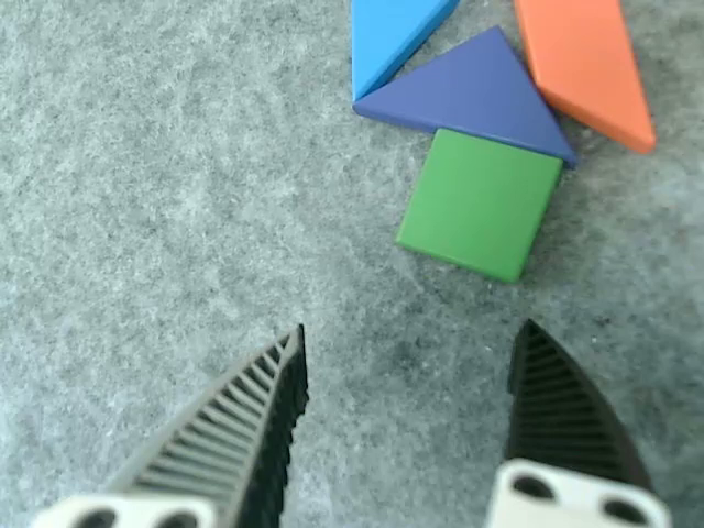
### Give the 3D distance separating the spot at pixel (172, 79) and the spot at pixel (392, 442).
13.4 cm.

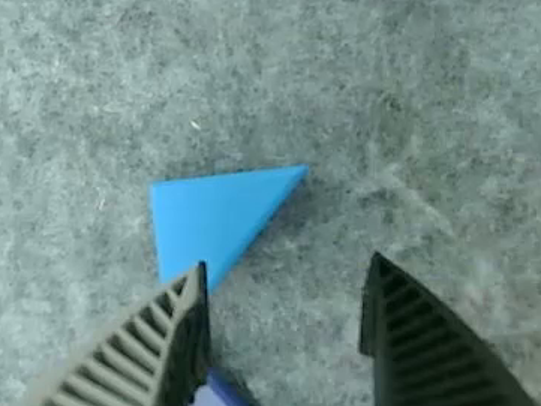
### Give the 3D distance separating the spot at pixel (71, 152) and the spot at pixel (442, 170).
8.2 cm.

